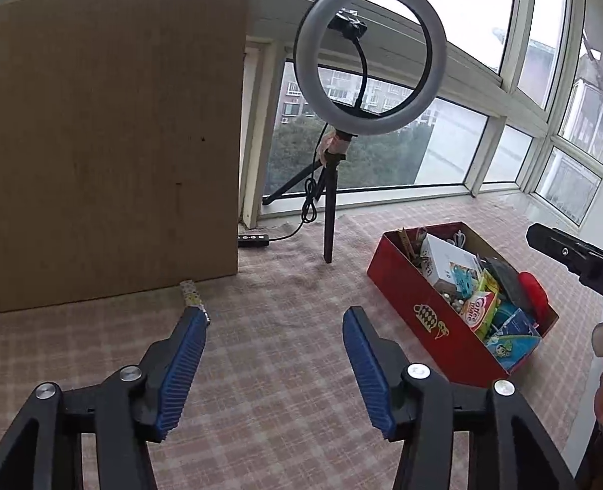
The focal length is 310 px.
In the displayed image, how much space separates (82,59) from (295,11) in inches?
11.69

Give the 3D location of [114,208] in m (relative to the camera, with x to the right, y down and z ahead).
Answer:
(-0.229, -0.044, 0.323)

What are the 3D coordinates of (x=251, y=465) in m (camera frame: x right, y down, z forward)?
(-0.044, 0.224, 0.249)

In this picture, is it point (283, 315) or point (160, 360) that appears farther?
point (283, 315)

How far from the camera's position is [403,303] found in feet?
1.496

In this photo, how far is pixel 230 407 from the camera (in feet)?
0.975

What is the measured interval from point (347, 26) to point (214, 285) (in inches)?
17.27

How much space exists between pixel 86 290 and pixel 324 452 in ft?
1.195

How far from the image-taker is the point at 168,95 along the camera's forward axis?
0.997ft

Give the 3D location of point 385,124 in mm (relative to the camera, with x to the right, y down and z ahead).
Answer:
(137, -189, 449)

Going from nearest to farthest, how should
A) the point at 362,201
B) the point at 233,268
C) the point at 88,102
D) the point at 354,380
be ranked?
the point at 88,102
the point at 354,380
the point at 233,268
the point at 362,201

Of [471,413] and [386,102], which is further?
[386,102]

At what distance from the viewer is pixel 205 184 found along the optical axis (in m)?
0.378

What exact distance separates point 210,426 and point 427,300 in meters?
0.325

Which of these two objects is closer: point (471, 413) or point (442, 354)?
point (471, 413)

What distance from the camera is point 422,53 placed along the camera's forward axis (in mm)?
498

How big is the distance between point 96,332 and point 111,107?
0.913 feet

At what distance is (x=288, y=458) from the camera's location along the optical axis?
26.3cm

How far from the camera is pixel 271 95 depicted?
16.81 inches

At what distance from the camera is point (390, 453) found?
281 millimetres

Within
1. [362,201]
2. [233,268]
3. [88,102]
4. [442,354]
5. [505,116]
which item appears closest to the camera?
[88,102]

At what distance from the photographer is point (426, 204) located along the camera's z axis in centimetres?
85.0

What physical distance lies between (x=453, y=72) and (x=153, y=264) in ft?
2.416
